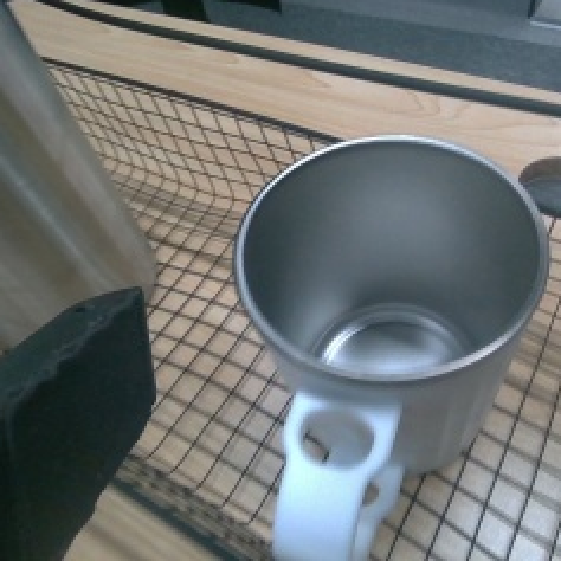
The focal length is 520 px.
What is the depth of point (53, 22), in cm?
47.0
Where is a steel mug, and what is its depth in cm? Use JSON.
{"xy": [394, 287], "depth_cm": 22.1}
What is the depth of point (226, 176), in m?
0.318
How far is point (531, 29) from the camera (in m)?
1.527
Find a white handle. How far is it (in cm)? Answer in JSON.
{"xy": [327, 484], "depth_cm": 11.8}
